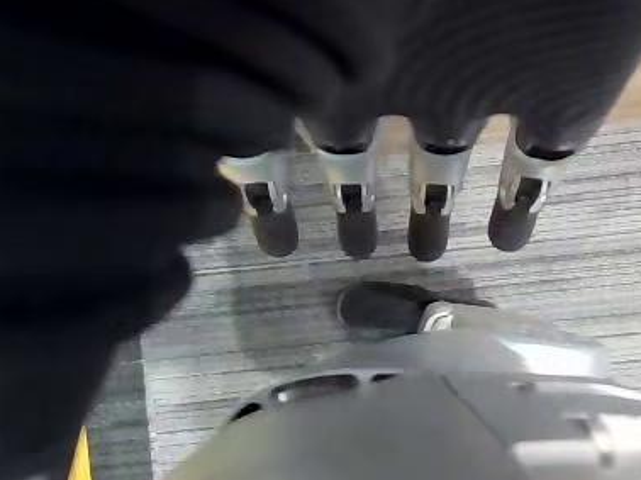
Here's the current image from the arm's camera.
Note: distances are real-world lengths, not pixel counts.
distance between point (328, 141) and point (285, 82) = 0.04 m
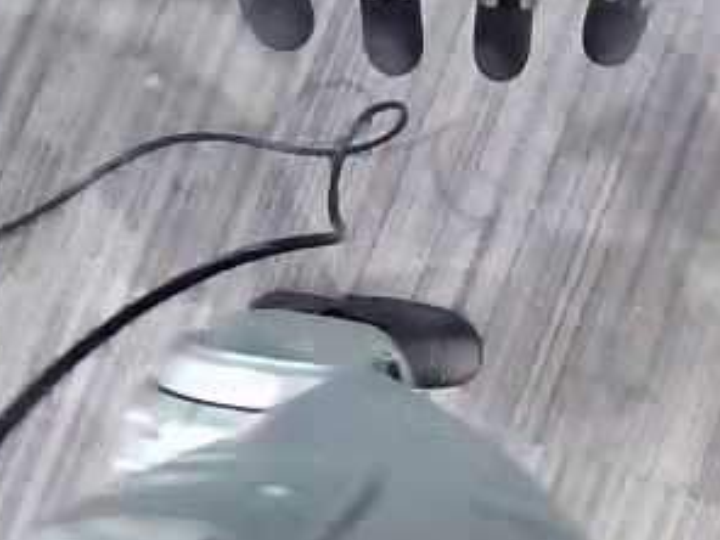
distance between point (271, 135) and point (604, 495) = 0.40 m
